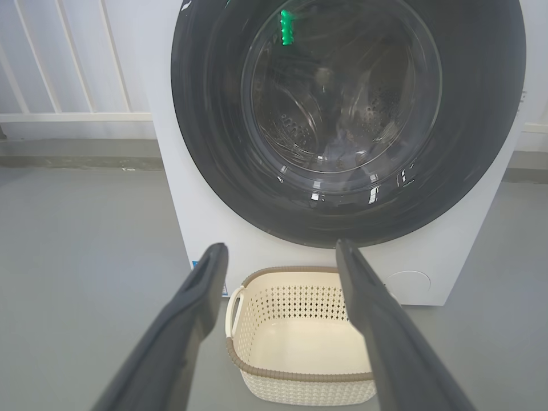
- the door at pixel column 210, row 143 distance to camera (inches): 16.9
- farthest of the surface at column 64, row 328 and the surface at column 285, row 362: surface at column 64, row 328
- the surface at column 376, row 133 depth (from camera) (inches): 17.3
- real distance the door at pixel column 210, row 143 to the surface at column 238, row 262 (inches): 10.6
- the surface at column 72, row 179 range from camera (inches): 47.2
